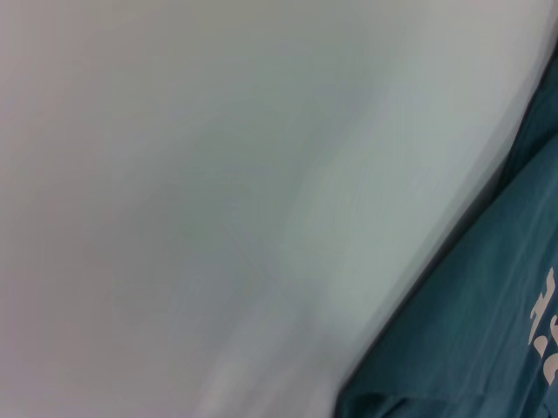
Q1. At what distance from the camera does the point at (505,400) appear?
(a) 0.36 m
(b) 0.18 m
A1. (a)

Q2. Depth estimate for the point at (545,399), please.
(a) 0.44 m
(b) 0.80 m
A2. (a)

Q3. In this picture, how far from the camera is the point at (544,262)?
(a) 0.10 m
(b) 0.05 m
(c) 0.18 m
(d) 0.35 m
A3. (d)

